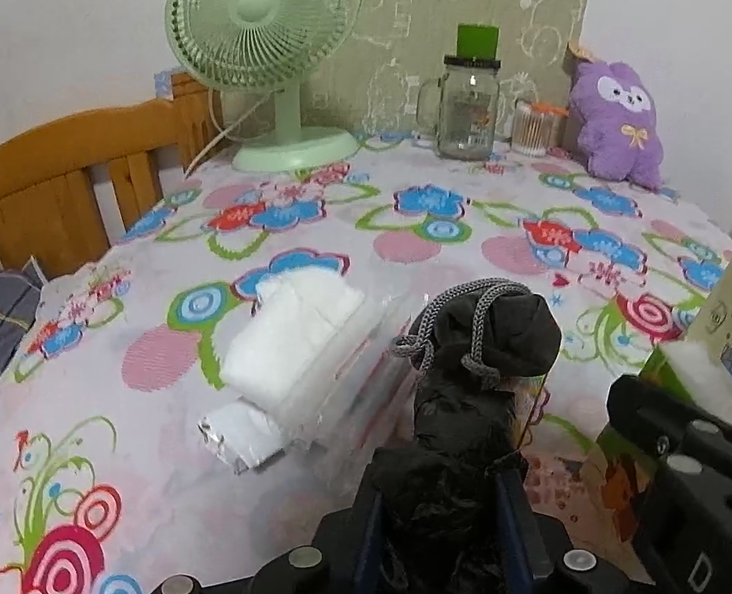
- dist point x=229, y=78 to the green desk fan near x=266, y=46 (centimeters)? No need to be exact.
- 6 cm
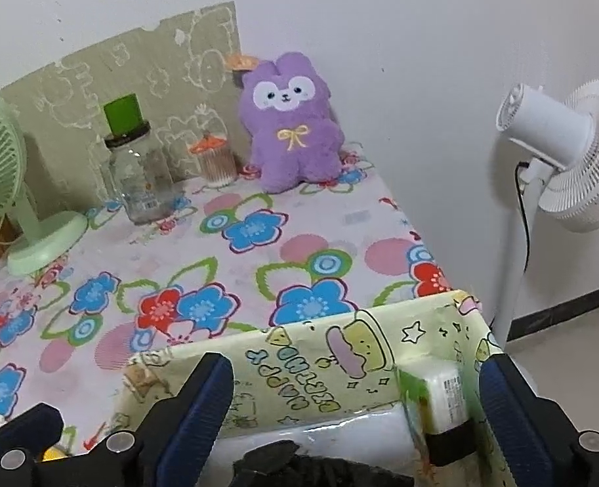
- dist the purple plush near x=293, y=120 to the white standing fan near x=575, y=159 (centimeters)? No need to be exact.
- 46 cm
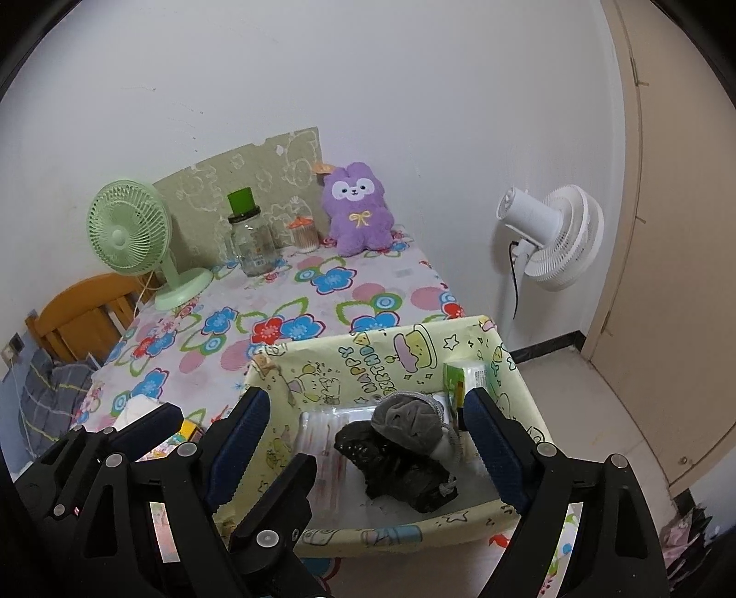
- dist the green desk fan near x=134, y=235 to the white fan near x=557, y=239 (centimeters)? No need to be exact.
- 92 cm
